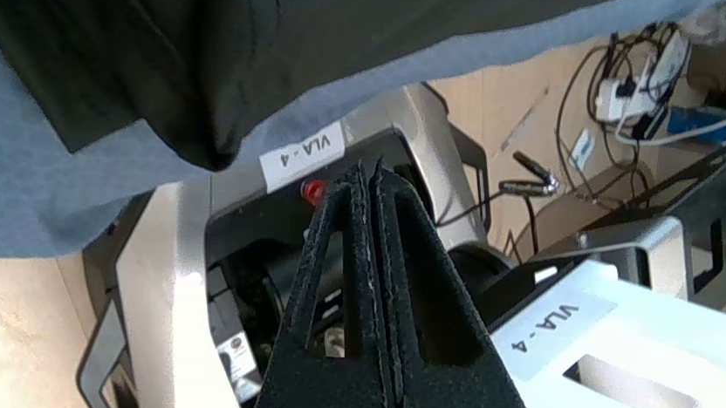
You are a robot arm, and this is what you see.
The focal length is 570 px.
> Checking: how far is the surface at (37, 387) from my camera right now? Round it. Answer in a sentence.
The surface at (37, 387) has a depth from the camera of 74 cm.
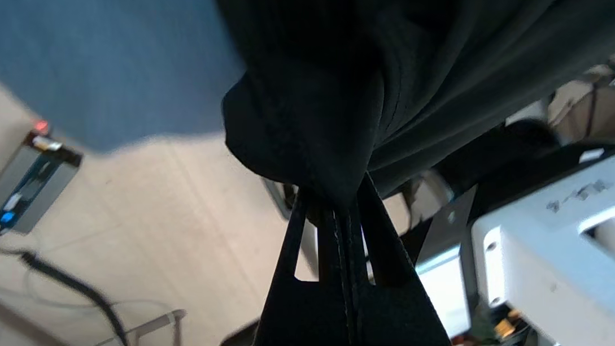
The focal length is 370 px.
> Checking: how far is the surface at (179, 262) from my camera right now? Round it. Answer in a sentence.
The surface at (179, 262) has a depth from the camera of 101 cm.
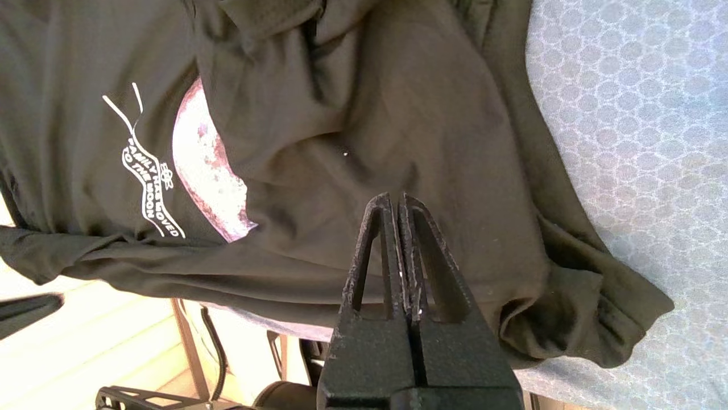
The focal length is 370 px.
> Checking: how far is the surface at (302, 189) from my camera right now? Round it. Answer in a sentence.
The surface at (302, 189) has a depth from the camera of 23 cm.
